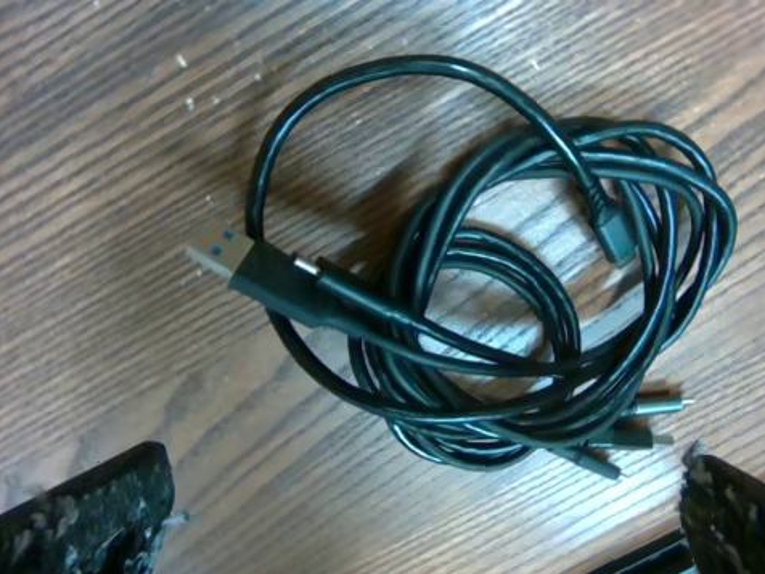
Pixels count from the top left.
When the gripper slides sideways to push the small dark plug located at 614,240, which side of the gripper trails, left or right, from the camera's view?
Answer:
Left.
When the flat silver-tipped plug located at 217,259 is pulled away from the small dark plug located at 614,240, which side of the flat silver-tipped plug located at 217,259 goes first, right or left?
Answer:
Left.
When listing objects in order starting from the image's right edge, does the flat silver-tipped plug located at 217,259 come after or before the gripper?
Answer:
After.
